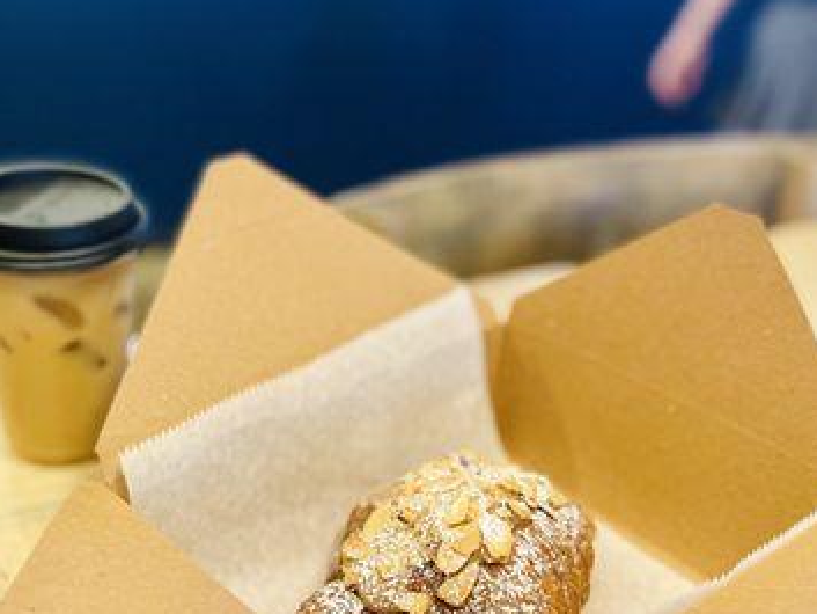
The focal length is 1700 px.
From where this photo was taken, how far away is the croissant at 450,585?
Approximately 64.0 centimeters.

Please verify whether the lens is less than 200 centimeters from the plastic iced coffee cup at 49,295.
Yes.

How far is the black plastic lid at 42,218 located from the croissant at 450,585?
Approximately 23.2 centimeters.

